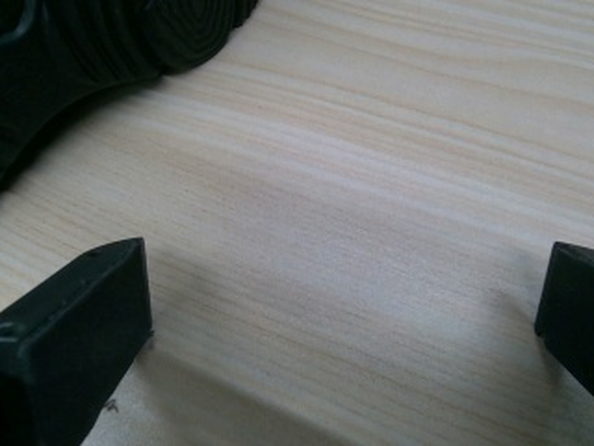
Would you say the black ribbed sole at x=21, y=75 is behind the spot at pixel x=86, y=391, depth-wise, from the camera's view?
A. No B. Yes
B. Yes
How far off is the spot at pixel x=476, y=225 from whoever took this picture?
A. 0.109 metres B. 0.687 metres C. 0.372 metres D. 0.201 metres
A. 0.109 metres
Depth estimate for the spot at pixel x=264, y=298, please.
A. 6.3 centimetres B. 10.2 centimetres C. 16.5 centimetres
B. 10.2 centimetres
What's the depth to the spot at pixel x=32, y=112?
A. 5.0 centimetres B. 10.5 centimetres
B. 10.5 centimetres
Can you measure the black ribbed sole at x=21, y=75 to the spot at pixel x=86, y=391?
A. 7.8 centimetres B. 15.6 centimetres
A. 7.8 centimetres
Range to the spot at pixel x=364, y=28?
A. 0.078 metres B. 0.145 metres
B. 0.145 metres
